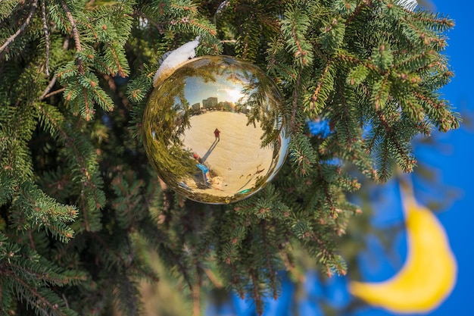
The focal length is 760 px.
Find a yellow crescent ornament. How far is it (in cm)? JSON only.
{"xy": [417, 267], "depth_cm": 124.4}
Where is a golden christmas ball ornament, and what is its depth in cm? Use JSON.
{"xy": [216, 128], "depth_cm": 65.3}
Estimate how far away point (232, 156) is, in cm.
65.8
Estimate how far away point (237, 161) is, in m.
0.661
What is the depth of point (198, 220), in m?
0.941
